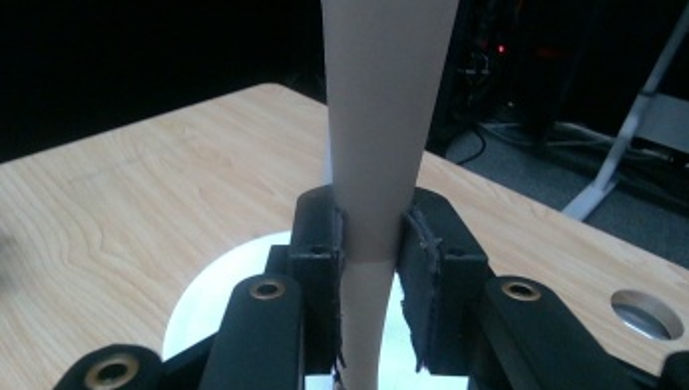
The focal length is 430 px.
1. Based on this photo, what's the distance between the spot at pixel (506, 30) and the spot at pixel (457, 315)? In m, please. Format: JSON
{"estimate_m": 1.96}
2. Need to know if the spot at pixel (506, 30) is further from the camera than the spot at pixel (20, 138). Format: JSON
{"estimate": true}
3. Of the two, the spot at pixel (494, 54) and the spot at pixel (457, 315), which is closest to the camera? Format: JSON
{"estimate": "spot at pixel (457, 315)"}
